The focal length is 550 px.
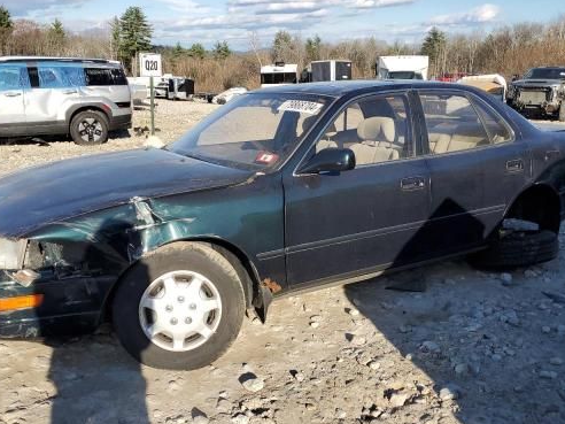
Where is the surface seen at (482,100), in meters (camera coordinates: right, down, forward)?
(1.62, -0.90, 4.53)

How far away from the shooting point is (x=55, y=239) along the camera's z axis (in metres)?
2.85

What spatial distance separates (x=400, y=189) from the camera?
3.85 meters

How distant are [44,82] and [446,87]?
10.2 meters

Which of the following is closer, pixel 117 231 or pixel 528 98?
pixel 117 231

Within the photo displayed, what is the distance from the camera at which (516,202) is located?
468cm

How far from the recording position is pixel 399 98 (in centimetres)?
410

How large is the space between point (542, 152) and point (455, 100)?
91 centimetres

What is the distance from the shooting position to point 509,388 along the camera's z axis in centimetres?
309

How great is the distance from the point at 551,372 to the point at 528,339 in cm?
42

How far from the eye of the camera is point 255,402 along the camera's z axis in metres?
2.92

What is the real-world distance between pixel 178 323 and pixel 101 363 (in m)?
0.58

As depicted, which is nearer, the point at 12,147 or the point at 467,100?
the point at 467,100

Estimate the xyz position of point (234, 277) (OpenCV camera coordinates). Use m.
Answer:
(-0.28, 0.38, 3.22)

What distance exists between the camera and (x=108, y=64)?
1319 cm

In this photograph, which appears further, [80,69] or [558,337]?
[80,69]

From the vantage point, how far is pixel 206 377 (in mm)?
3157

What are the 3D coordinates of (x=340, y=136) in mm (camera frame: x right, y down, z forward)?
(402, -527, 3865)

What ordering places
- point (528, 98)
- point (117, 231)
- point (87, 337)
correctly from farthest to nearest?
point (528, 98), point (87, 337), point (117, 231)

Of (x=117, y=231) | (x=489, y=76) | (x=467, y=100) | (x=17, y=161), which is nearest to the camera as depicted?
(x=117, y=231)

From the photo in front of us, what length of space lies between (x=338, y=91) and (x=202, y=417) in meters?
2.37

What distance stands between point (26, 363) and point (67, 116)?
33.2ft

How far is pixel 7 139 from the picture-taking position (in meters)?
12.7
